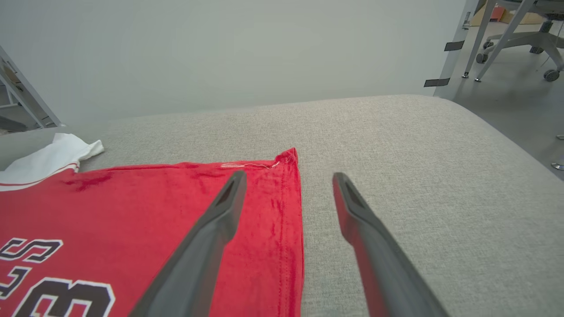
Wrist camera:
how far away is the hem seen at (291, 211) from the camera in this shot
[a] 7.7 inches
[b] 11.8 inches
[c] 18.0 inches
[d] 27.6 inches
[a]
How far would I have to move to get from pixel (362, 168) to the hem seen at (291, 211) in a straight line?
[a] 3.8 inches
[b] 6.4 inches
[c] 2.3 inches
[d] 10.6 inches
[a]
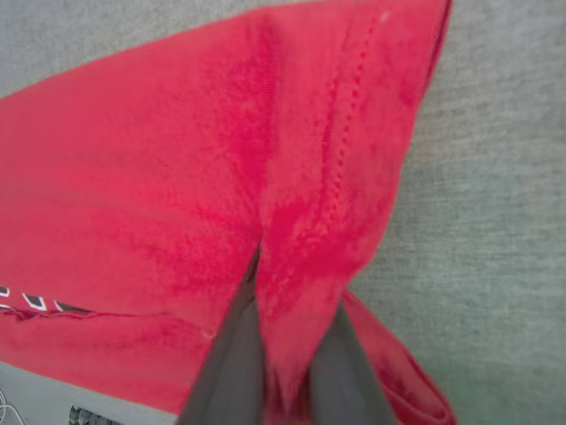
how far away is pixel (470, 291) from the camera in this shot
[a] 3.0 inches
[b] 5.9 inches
[a]
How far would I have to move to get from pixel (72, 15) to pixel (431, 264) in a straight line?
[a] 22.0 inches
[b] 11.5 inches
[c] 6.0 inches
[c]
